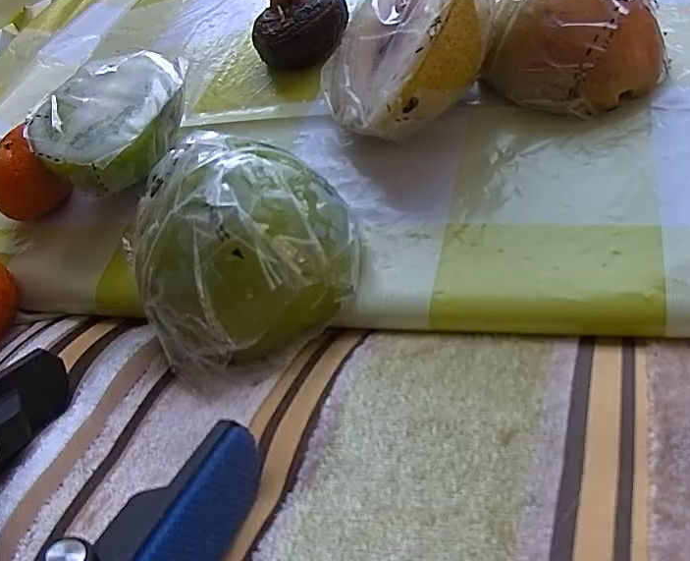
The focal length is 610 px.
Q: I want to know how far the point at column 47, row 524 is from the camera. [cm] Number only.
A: 12.4
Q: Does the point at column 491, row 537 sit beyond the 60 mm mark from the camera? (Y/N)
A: Y
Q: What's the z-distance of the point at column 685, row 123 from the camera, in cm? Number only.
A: 15.3
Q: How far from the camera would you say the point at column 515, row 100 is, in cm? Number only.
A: 17.3
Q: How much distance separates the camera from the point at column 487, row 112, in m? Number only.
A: 0.180
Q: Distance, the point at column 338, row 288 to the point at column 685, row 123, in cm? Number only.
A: 11.2
